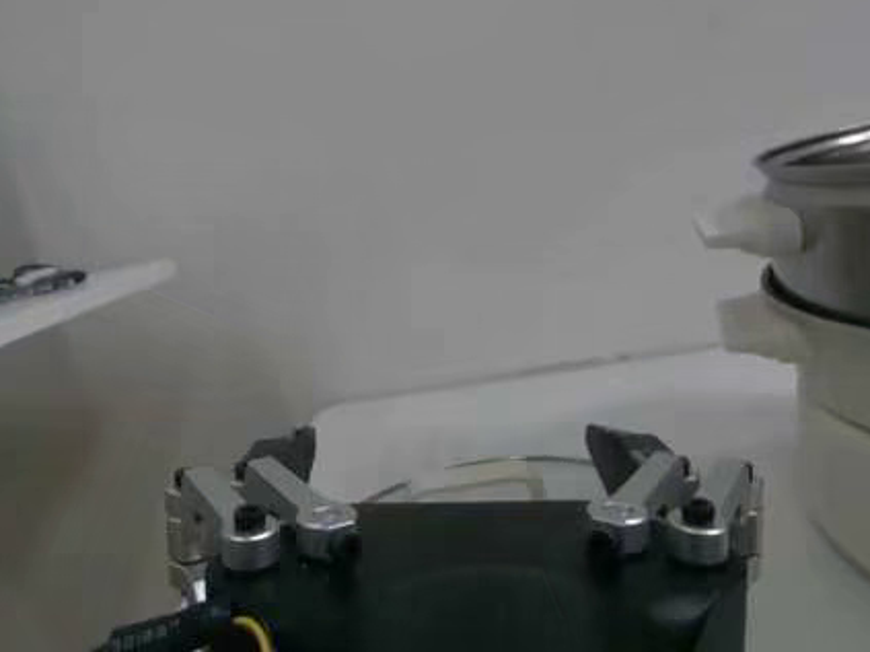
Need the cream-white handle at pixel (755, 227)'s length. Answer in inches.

Approximately 2.1 inches.

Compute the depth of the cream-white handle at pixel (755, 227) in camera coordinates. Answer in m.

0.345 meters.

